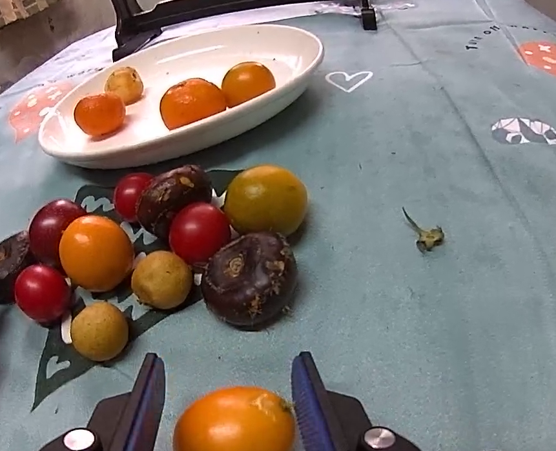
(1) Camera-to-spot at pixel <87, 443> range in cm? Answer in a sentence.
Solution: It's about 6.6 centimetres away.
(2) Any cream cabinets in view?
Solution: No
